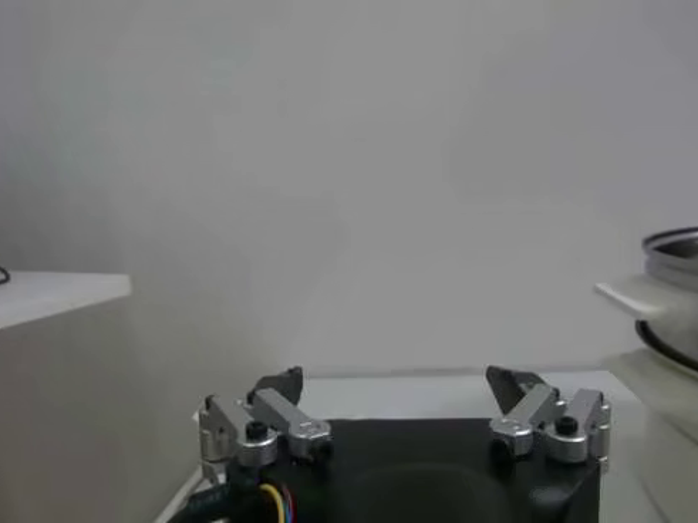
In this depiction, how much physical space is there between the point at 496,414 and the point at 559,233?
0.854 feet

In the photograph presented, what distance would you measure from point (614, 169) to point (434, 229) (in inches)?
9.91

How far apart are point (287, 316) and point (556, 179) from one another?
433 millimetres

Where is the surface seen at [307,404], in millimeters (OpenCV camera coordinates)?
(-55, 192, 630)

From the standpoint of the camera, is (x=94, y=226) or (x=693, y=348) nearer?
(x=693, y=348)

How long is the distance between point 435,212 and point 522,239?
12.7 centimetres

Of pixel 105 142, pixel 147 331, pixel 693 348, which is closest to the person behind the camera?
pixel 693 348

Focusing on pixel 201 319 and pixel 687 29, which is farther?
pixel 201 319

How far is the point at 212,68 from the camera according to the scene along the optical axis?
663mm

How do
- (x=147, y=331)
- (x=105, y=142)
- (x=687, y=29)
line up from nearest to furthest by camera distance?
(x=687, y=29) → (x=105, y=142) → (x=147, y=331)

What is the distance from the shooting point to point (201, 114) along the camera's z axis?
67.8cm

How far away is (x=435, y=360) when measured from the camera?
0.695m

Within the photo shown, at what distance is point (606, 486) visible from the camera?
40.4 cm

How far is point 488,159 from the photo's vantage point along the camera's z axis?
0.626 m

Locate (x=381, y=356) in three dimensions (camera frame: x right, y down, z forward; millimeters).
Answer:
(50, 143, 708)

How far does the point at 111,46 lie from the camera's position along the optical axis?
0.680 m

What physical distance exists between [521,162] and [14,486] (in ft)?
3.381

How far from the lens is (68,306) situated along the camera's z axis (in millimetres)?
426

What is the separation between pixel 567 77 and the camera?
59.0 centimetres

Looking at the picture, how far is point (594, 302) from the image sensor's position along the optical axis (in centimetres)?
64.0

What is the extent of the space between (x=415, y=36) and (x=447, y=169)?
7.03 inches

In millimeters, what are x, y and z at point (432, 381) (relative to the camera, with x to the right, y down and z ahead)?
(121, 173, 667)
